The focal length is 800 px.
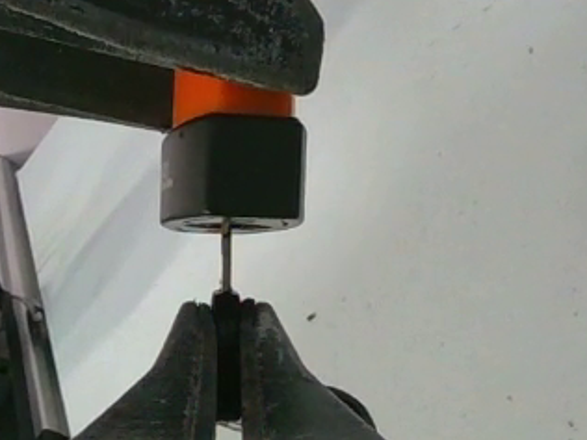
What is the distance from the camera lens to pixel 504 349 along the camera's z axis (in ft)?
0.84

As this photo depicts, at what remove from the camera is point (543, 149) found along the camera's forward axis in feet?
0.94

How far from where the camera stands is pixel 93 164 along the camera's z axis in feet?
1.85

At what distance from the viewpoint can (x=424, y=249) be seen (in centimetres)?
30.2

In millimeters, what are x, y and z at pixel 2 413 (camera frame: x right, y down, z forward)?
(-170, 112, 452)

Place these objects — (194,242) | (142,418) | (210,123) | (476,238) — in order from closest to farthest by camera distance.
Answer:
(142,418) < (210,123) < (476,238) < (194,242)

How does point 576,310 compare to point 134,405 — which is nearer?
point 134,405

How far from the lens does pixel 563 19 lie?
309 mm

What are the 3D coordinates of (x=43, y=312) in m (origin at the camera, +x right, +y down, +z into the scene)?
(-0.163, 0.060, 0.507)

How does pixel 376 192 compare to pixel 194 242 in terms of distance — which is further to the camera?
pixel 194 242

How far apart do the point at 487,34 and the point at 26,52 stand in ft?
0.74

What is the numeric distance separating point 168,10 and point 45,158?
1.841 feet

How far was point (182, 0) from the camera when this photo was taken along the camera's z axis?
0.375 feet

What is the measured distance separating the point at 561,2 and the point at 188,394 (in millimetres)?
268

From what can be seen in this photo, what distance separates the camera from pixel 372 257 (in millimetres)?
320

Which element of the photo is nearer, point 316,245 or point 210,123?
point 210,123

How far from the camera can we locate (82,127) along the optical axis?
61.6 centimetres

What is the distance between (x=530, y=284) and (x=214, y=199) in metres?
0.17

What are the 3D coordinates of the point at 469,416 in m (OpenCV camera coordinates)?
(0.054, 0.062, 0.255)

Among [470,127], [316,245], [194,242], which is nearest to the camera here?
[470,127]

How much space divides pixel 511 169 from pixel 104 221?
29.5cm

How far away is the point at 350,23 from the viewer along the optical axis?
1.353 ft

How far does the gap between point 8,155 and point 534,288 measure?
0.59m
